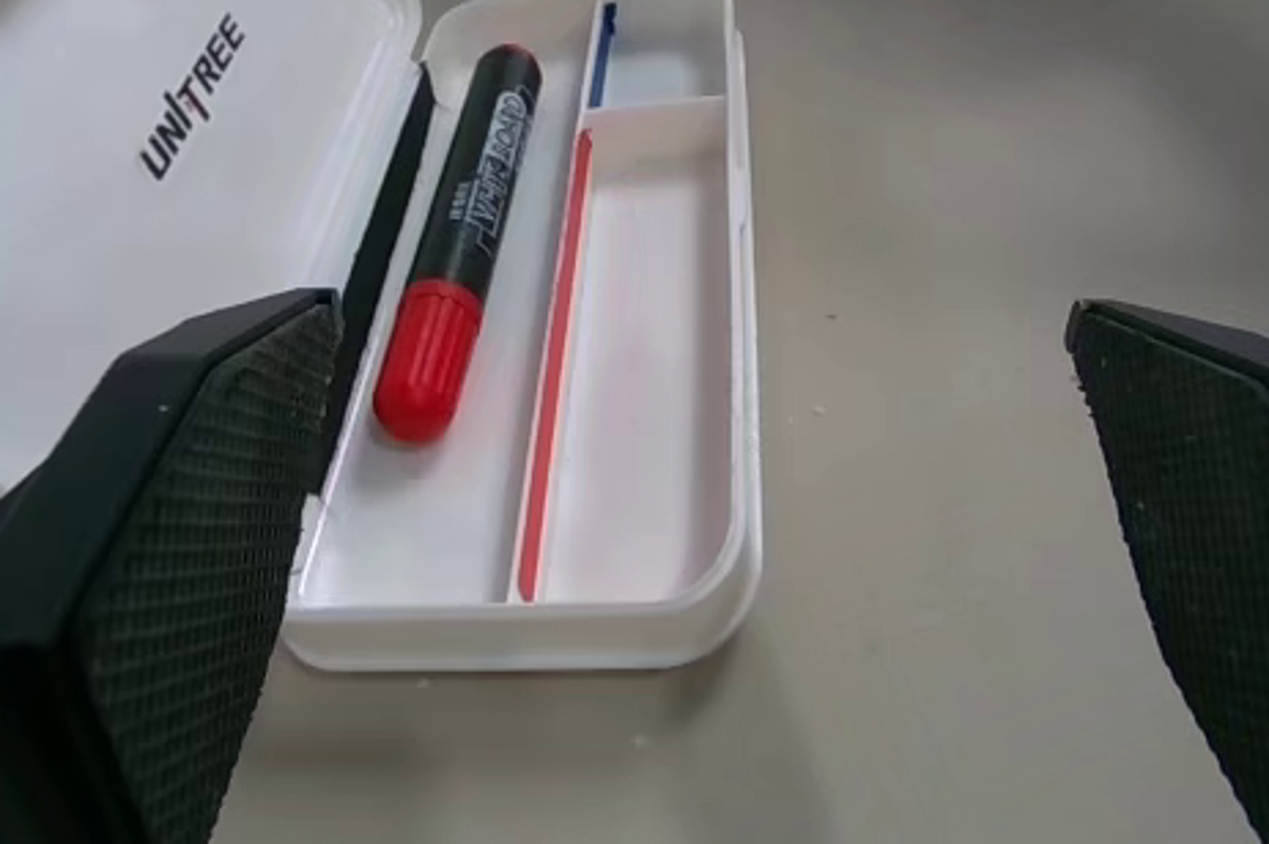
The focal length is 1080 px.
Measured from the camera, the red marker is 21.2 centimetres away.
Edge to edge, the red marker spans 1.5 centimetres.
